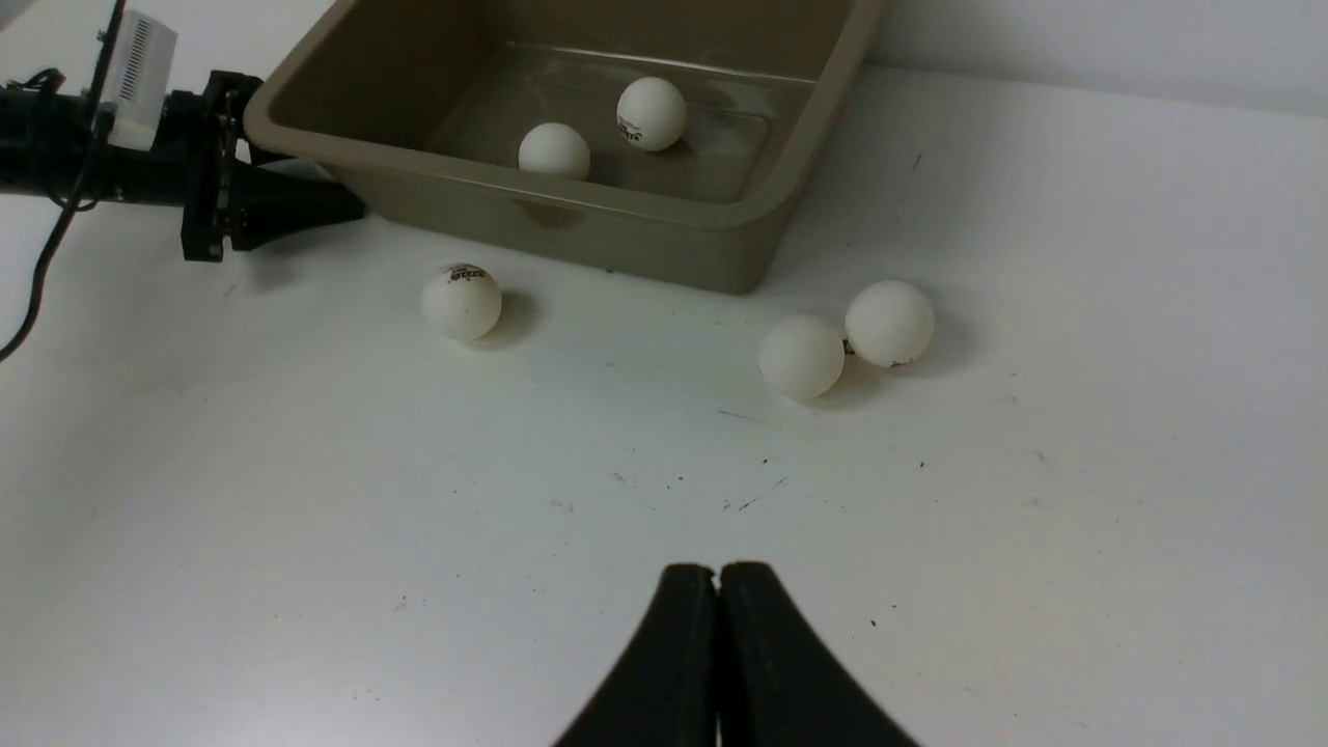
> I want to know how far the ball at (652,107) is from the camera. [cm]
In camera coordinates, the ball at (652,107) has a depth of 52 cm.
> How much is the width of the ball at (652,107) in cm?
The span of the ball at (652,107) from edge to edge is 4 cm.
